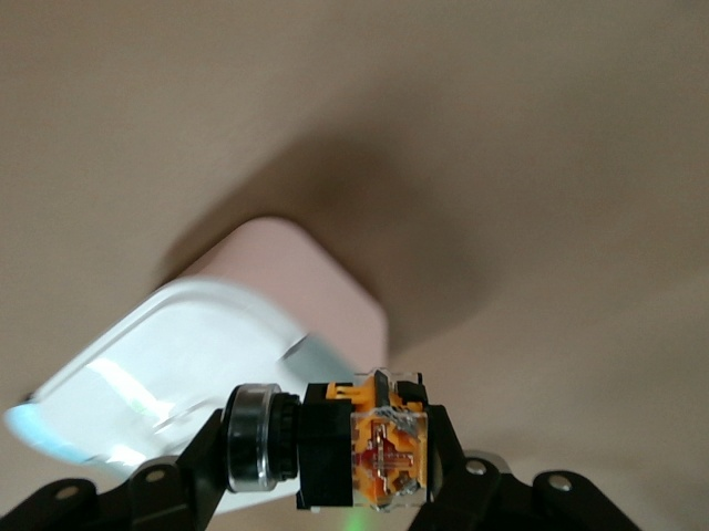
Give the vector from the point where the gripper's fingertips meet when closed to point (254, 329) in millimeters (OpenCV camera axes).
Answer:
(-58, -18, 123)

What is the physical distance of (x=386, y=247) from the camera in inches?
16.42

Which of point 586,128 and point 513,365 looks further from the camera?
point 513,365

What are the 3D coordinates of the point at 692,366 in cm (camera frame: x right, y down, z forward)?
(35.6, 10.6, 45.0)

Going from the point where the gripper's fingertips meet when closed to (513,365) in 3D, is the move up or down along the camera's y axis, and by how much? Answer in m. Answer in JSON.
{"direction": "down", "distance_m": 0.053}

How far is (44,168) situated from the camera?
0.421 meters

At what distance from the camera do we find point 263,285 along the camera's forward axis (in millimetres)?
299

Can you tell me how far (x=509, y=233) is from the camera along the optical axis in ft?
1.274

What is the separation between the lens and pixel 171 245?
456 millimetres

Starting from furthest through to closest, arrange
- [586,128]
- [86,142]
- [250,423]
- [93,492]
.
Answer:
[86,142]
[586,128]
[250,423]
[93,492]

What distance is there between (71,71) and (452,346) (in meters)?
0.450

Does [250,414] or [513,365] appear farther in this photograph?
[513,365]

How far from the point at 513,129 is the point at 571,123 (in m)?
0.042

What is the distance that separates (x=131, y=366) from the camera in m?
0.339

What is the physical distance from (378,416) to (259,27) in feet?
0.988

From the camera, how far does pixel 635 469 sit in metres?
0.572

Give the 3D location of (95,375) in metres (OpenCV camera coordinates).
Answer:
(-0.219, 0.091, 0.356)

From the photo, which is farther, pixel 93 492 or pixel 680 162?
pixel 680 162

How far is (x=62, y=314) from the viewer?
559 mm

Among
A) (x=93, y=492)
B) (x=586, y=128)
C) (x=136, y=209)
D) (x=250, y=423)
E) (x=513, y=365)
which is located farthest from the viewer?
(x=513, y=365)

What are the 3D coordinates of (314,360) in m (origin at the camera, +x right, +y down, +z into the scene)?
(-0.030, 0.064, 0.296)

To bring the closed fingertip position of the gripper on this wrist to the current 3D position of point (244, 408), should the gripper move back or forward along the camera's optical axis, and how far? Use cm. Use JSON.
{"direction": "back", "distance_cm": 2.7}

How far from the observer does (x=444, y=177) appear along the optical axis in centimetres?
36.5

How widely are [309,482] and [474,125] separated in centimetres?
29.1

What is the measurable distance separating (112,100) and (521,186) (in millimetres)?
358

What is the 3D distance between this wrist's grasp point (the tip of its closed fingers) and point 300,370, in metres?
0.139

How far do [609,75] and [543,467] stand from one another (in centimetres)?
52.1
